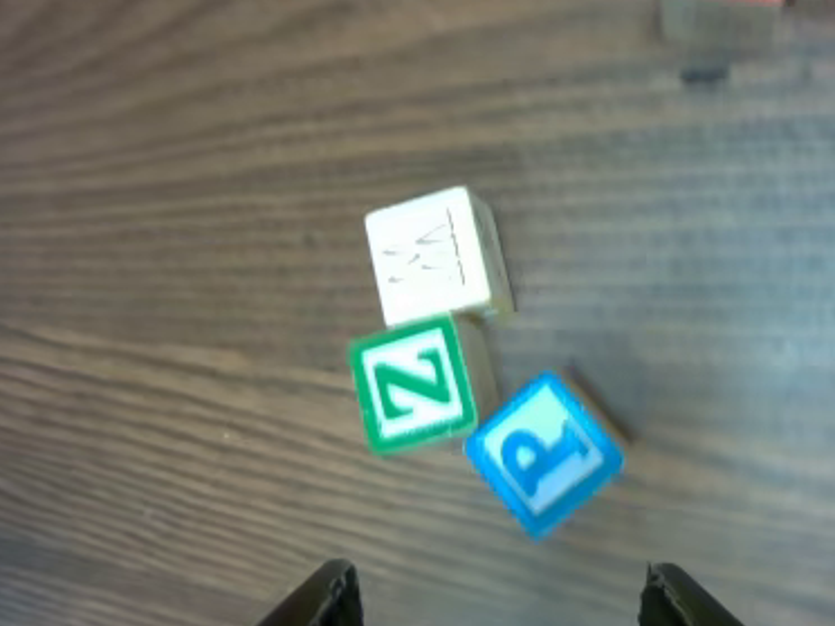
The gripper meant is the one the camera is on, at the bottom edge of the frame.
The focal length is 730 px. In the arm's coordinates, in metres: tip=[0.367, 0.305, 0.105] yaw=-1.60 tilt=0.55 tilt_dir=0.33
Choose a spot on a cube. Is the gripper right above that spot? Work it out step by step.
Cube: at (544, 452)
Going straight down, the gripper lands at: (569, 509)
Error right in the image ≈ -0.006 m
Error up in the image ≈ 0.014 m
Image right, in the arm's axes = (cos(yaw), sin(yaw)) = (cos(-1.60), sin(-1.60)) = (-0.029, -1.000)
Image up, in the arm's axes = (-sin(yaw), cos(yaw)) = (1.000, -0.029)
Move = error right * image right + error up * image up = -0.006 * (-0.029, -1.000) + 0.014 * (1.000, -0.029) = (0.014, 0.006) m
Goal = tip + move = (0.367, 0.305) + (0.014, 0.006) = (0.381, 0.311) m
Distance to move = sqrt(0.014^2 + 0.006^2) = 0.015 m
Lined up (within 0.02 m)? 0.015 < 0.02, so yes
